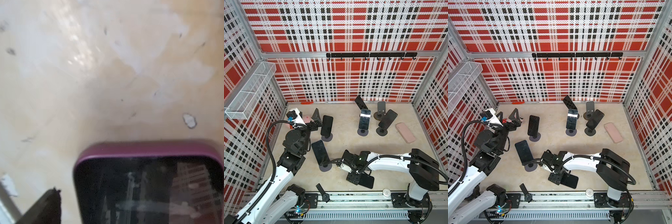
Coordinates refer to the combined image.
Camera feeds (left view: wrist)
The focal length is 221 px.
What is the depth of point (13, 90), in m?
0.104
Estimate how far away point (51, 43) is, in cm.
9.7
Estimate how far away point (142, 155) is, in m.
0.099
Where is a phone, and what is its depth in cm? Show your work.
Pixel: (150, 212)
Endpoints: (80, 211), (223, 211)
Apparent size = 223 − 80 = 143 px
Actual size ≈ 7.0 cm
Distance from the camera = focal length × actual size / apparent size = 221 × 7.0 / 143 = 10.8 cm
